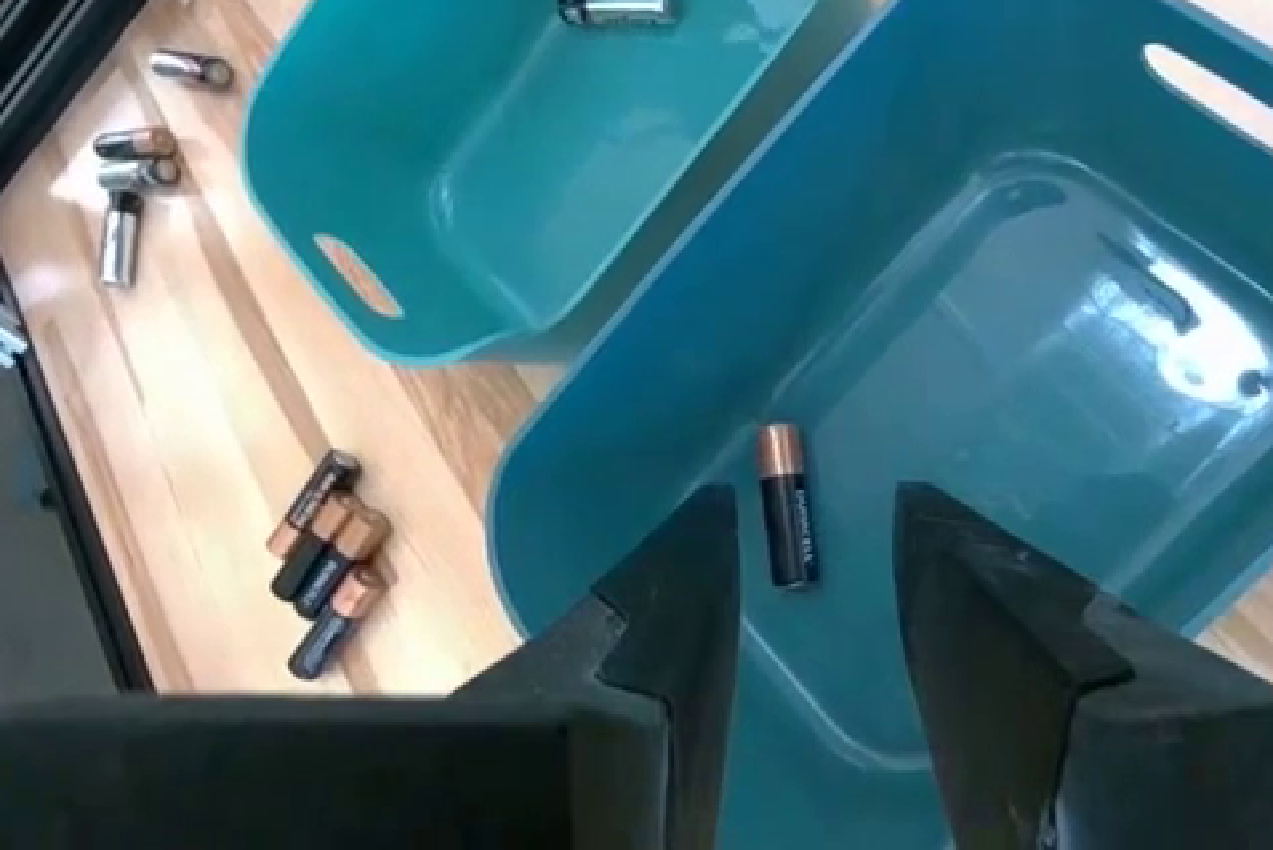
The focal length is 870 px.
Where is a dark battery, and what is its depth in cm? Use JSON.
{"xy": [363, 531], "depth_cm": 33.8}
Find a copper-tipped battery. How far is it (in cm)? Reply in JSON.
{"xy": [789, 531], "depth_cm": 26.1}
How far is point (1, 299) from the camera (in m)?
0.504
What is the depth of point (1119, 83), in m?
0.208
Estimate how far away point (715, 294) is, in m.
0.231
